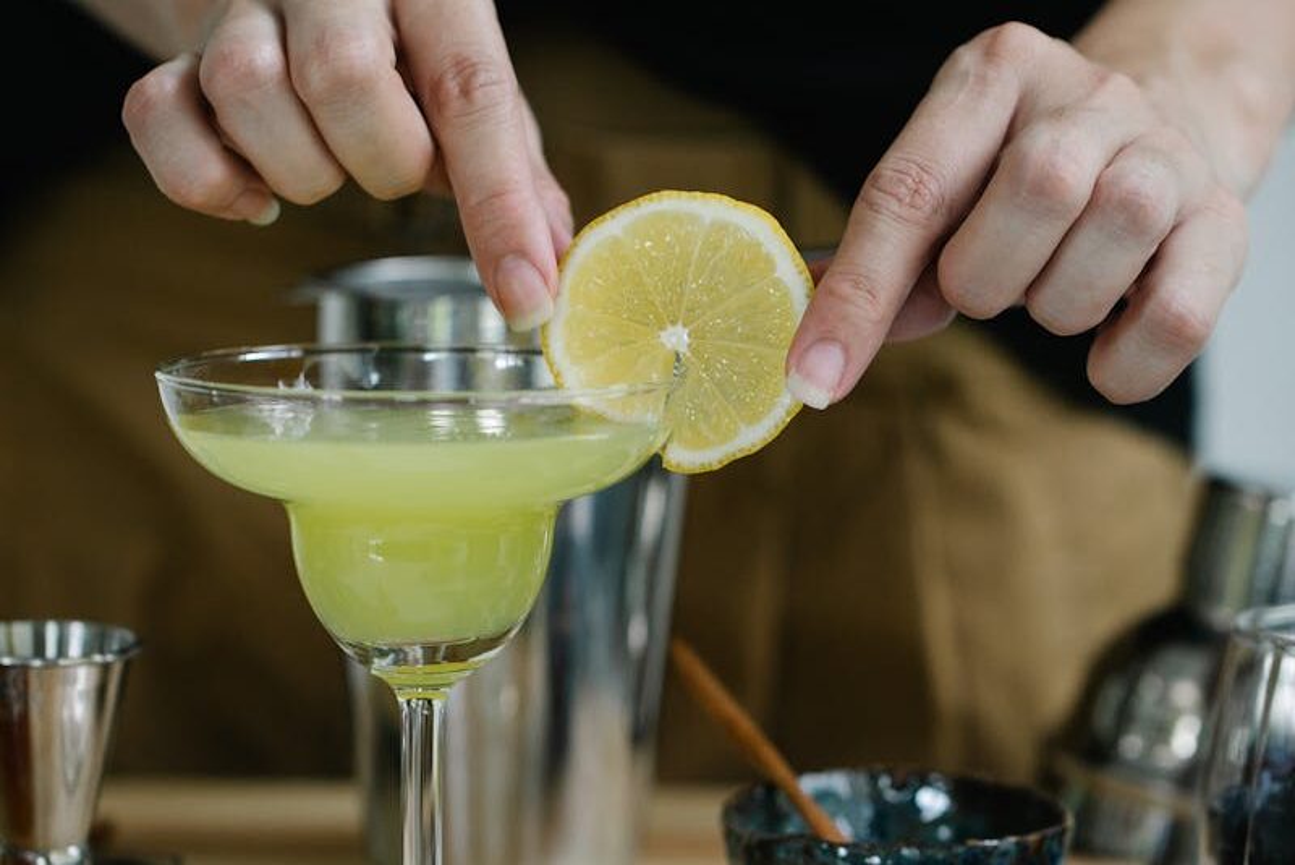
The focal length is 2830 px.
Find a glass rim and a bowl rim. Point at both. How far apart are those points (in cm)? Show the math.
Glass rim: pixel (382, 396), depth: about 57.0 cm
Bowl rim: pixel (902, 770), depth: about 68.6 cm
Difference in the image plane: about 14.5 cm
Depth difference = 68.6 - 57.0 = 11.6 cm
Distance = sqrt(difference in the image plane^2 + depth difference^2) = sqrt(14.5^2 + 11.6^2) = 18.6 cm
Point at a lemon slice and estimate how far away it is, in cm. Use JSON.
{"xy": [685, 318], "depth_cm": 63.3}
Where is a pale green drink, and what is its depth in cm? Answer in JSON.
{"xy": [420, 507], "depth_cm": 60.5}
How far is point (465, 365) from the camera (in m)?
0.655
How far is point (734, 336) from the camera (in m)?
0.635
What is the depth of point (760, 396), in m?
0.637
